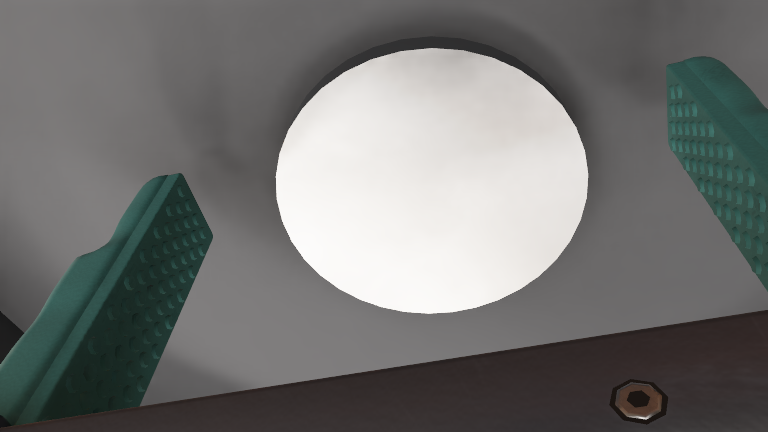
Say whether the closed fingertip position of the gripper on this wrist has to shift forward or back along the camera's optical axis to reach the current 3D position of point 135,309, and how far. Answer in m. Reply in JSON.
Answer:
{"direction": "back", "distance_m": 0.025}

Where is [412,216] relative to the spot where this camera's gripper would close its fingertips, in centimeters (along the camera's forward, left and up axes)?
(2.0, 0.0, -1.4)

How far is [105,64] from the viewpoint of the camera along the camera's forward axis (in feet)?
0.53

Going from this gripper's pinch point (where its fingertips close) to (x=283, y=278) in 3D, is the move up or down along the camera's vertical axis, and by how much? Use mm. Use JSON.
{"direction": "down", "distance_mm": 32}

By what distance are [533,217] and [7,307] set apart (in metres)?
0.16

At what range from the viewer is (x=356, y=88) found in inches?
6.00

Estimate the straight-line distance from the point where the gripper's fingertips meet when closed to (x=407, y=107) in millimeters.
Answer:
13

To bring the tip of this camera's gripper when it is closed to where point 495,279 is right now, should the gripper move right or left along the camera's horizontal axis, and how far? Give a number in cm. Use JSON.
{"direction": "right", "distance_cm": 2.4}

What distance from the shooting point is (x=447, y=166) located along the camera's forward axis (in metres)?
0.16

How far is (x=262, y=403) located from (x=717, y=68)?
110 mm

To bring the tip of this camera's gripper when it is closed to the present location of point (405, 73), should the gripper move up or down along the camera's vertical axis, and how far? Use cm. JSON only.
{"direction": "up", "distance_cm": 1.9}

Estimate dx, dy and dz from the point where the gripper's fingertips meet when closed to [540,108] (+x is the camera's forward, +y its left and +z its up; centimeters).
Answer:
(0.2, -2.9, 1.2)

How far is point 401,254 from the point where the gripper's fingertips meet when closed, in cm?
3.6

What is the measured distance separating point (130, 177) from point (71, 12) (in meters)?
0.04

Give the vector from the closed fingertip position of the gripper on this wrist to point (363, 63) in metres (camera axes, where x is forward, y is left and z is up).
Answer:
(-0.003, 0.012, 0.021)

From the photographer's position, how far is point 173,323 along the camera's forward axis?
0.14m

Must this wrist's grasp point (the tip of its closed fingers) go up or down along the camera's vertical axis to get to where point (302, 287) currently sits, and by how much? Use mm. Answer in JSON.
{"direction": "down", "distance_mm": 35}

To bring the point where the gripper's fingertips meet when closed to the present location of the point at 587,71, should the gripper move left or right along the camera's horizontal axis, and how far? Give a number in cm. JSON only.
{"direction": "right", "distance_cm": 4.1}

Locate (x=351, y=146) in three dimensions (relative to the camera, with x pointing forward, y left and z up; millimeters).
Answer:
(161, 8, 17)

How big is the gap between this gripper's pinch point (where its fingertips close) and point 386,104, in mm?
15
